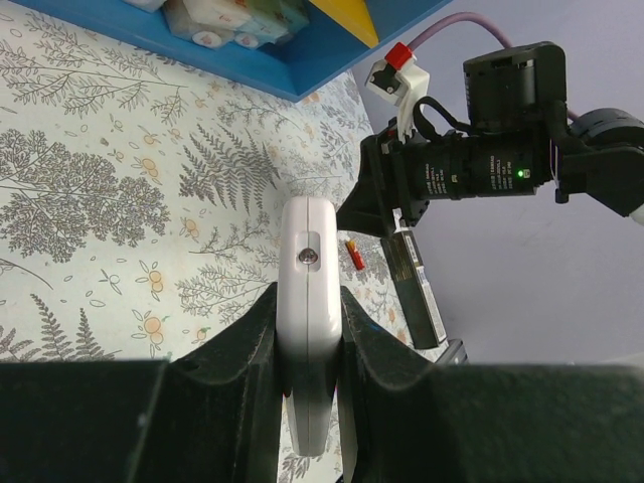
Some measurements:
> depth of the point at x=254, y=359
Roughly 7.7 cm from the viewpoint.
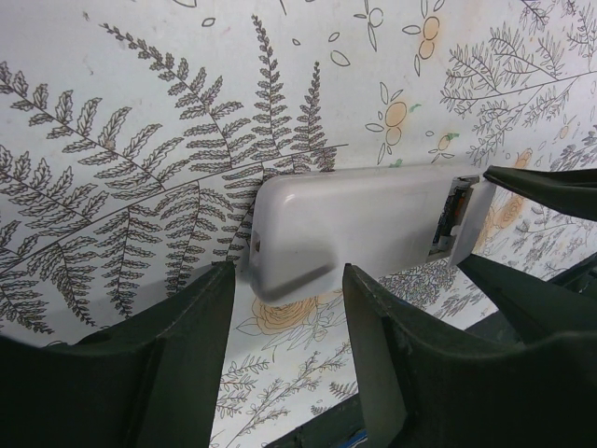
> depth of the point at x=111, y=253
Roughly 12.2 cm from the viewpoint.
